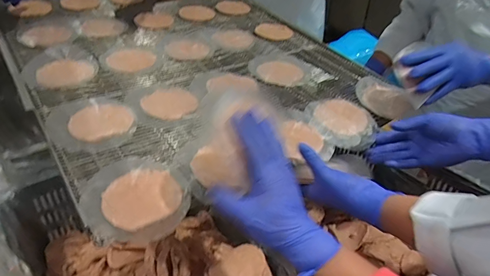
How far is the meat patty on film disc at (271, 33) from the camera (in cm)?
87.1
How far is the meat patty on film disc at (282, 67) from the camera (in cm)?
72.6
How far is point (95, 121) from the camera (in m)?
0.54
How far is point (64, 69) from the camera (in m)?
0.62
